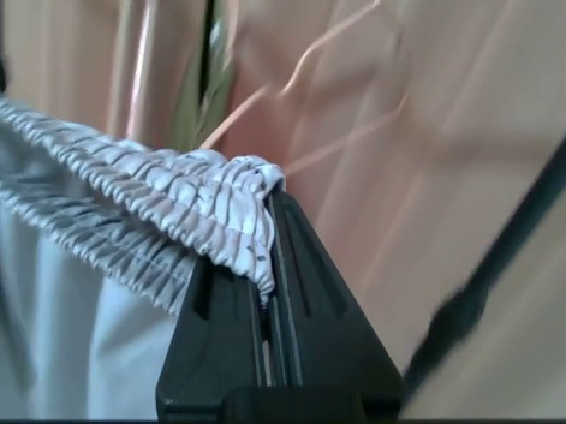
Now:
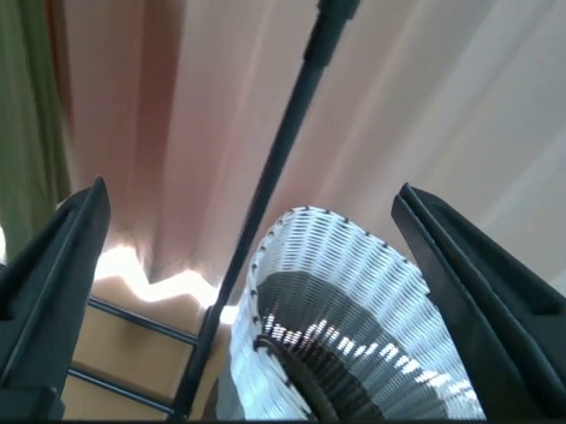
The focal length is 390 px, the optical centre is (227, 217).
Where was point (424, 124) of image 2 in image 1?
[540, 381]
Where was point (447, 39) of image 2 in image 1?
[564, 308]
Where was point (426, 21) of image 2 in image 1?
[537, 289]
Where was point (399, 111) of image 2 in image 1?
[509, 362]
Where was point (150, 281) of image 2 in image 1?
out of view
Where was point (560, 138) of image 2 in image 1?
out of view
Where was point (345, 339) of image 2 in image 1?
out of view
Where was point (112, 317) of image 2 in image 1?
out of view
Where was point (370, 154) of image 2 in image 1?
[475, 396]
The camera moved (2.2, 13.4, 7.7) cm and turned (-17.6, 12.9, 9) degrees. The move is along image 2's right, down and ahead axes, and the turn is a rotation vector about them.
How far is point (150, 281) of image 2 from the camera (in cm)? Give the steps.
Match in image 1: out of view, so can't triangulate
Depth by eye ≈ 95.4 cm
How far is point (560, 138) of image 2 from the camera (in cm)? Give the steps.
Match in image 1: out of view, so can't triangulate
Depth by eye ≈ 61.1 cm
